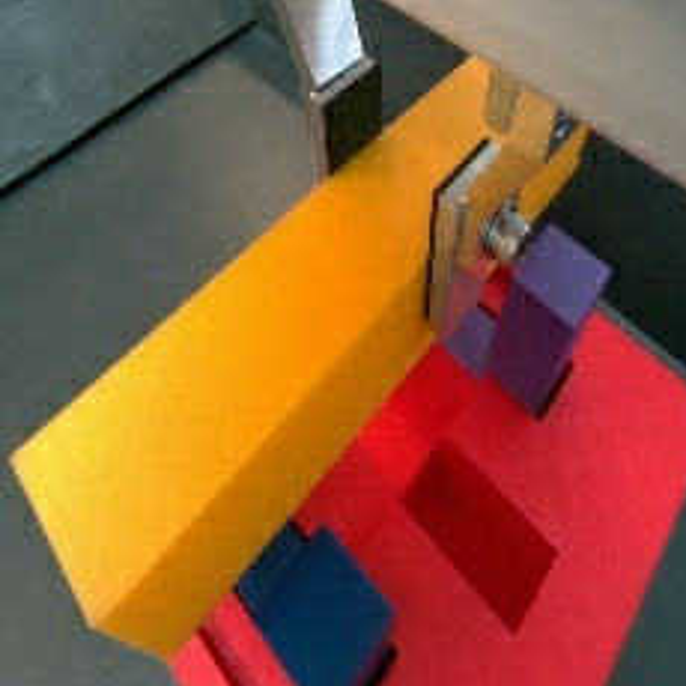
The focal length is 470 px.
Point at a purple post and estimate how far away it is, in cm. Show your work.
Location: (553, 293)
Endpoints: (505, 301), (578, 335)
Size in the image = sqrt((578 - 505)^2 + (335 - 301)^2) = 81 px
Actual size ≈ 3.1 cm
Depth = focal length * actual size / size in the image = 470 * 3.1 / 81 = 18.0 cm
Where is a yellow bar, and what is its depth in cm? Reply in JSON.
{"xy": [168, 475], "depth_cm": 9.3}
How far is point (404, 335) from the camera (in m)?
0.130
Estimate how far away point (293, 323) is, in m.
0.111
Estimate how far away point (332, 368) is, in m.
0.108
